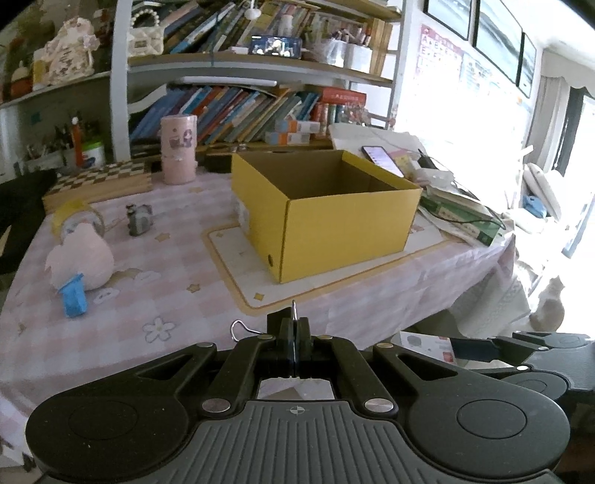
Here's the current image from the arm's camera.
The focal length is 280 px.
1. how far away is the point at [508, 173] from the point at [422, 232]
Use centimeters. A rough figure will do. Digits only.
217
2. Now determine: the point at [387, 188] or the point at [428, 137], which is farther from the camera?
point at [428, 137]
3. The point at [386, 274]: less than 74 centimetres from camera?
yes
